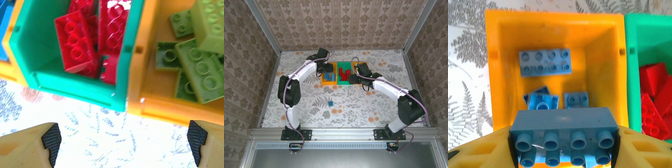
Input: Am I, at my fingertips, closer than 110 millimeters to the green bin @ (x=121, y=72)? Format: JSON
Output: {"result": true}
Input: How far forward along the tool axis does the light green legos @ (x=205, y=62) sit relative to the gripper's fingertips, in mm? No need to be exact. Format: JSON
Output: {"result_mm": 77}
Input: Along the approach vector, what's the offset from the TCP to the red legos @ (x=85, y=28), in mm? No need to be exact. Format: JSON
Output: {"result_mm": 112}
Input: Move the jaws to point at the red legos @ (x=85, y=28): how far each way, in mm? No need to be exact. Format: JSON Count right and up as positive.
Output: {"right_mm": -40, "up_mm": 33}
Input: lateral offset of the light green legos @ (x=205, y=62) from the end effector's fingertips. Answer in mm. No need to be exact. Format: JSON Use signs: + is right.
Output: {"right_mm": 81}
